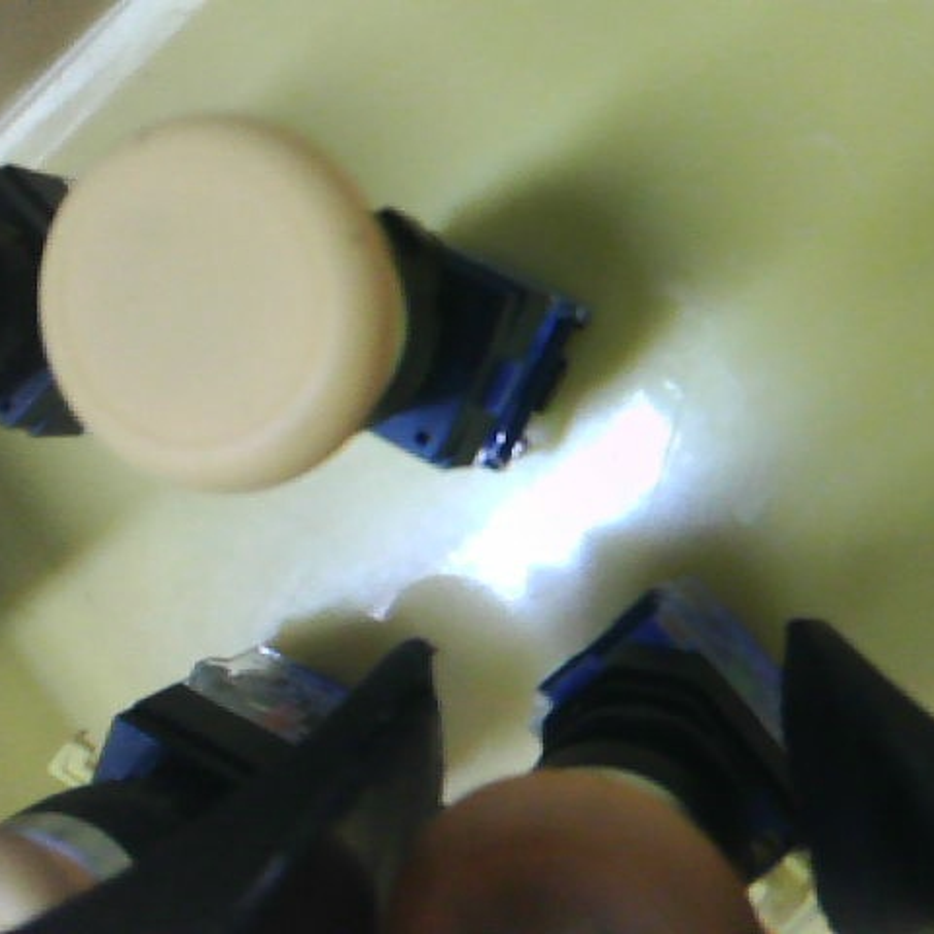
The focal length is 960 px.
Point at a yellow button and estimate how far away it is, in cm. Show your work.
Location: (224, 322)
Edges: (113, 155), (327, 454)
Size in pixels = √((327 − 113)² + (454 − 155)²) = 368 px
Real size ≈ 3.6 cm
Distance = focal length × real size / size in pixels = 960 × 3.6 / 368 = 9.4 cm
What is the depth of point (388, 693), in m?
0.121
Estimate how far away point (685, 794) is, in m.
0.105
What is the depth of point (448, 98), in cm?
17.0
